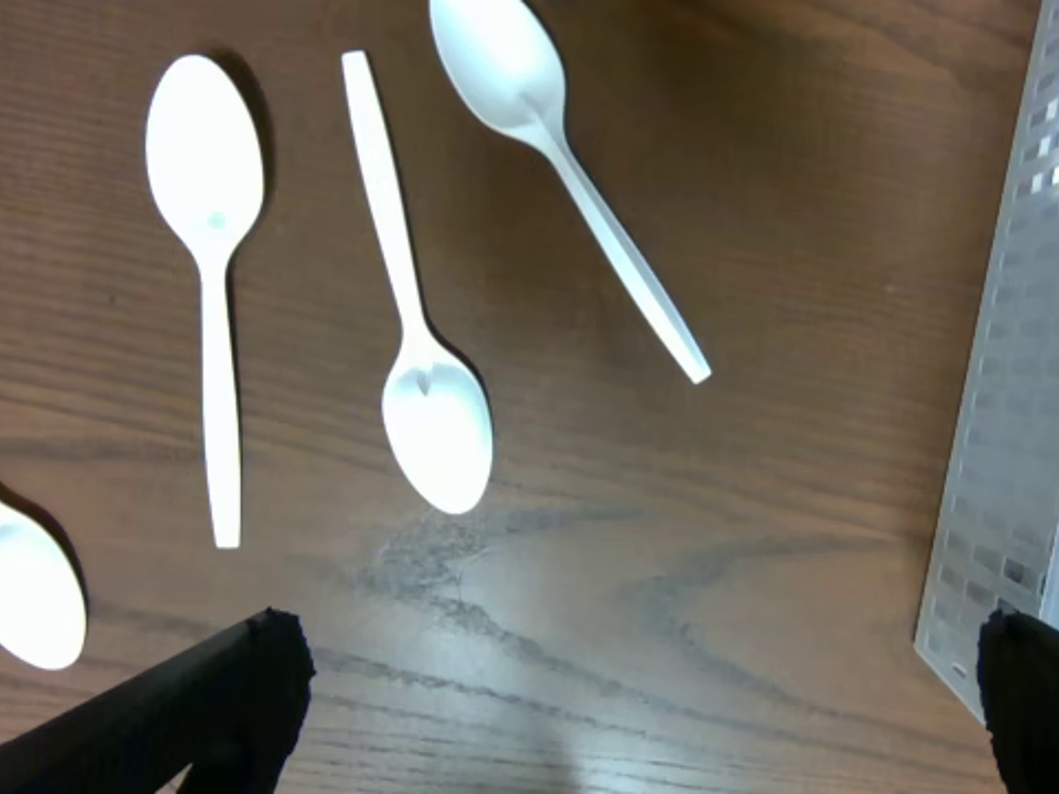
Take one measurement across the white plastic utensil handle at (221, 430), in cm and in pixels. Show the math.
Real size: about 10.2 cm
Edges: (217, 263), (224, 547)
Size in pixels = sqrt((224 - 217)^2 + (547 - 263)^2) = 284 px
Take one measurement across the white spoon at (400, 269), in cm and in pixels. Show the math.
Real size: about 16.9 cm
Edges: (346, 53), (461, 513)
Size in pixels = sqrt((461 - 346)^2 + (513 - 53)^2) = 474 px
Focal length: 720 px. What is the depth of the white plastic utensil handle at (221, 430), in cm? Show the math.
Depth = focal length * real size / size in pixels = 720 * 10.2 / 284 = 25.9 cm
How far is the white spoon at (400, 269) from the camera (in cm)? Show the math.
Depth = focal length * real size / size in pixels = 720 * 16.9 / 474 = 25.7 cm
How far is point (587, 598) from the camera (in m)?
0.274
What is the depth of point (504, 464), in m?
0.268
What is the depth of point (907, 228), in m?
0.280
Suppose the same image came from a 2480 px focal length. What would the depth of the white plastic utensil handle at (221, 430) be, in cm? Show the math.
Depth = focal length * real size / size in pixels = 2480 * 10.2 / 284 = 89.1 cm
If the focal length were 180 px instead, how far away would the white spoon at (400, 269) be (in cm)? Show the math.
Depth = focal length * real size / size in pixels = 180 * 16.9 / 474 = 6.4 cm
